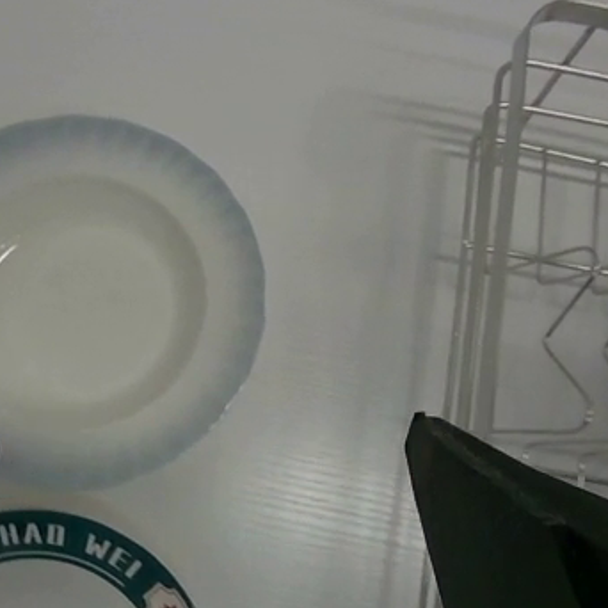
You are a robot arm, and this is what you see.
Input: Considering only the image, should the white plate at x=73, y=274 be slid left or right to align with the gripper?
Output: right
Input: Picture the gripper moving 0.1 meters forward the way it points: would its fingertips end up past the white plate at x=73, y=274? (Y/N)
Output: N
